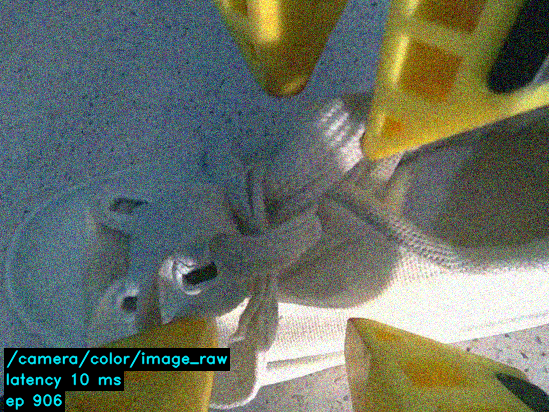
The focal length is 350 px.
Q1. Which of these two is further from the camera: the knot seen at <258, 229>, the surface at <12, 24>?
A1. the surface at <12, 24>

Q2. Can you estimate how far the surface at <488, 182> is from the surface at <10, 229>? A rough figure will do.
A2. ~25 centimeters

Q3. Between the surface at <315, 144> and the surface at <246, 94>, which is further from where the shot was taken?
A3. the surface at <246, 94>

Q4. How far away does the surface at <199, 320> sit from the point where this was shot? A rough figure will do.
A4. ~9 centimeters

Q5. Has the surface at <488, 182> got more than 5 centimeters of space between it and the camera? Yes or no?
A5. yes

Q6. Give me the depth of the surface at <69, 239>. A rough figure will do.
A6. ~14 centimeters

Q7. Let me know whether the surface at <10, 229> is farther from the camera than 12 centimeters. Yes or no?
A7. yes

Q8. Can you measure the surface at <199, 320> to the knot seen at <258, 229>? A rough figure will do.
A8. ~3 centimeters

